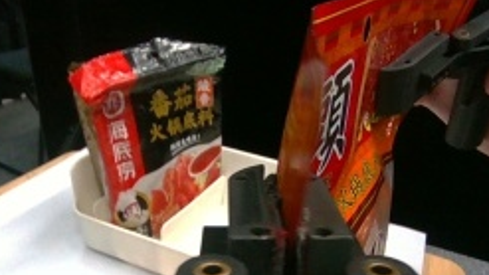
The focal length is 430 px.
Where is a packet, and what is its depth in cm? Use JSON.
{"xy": [145, 88], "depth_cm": 38.6}
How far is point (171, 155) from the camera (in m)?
0.430
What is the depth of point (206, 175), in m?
0.466
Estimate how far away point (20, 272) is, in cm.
42.6
